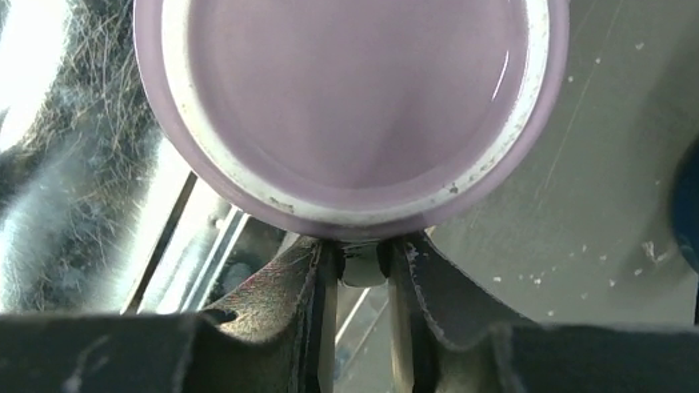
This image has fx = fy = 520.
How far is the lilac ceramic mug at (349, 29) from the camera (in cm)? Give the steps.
Physical size ≈ 8.1 cm
Edge pixels: (135, 29), (566, 29)
Size in the image = 566 - 135 = 431 px
Distance from the camera = focal length × physical size / size in the image = 520 × 8.1 / 431 = 9.8 cm
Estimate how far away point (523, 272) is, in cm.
21.7
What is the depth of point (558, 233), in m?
0.212
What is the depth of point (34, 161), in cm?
18.5
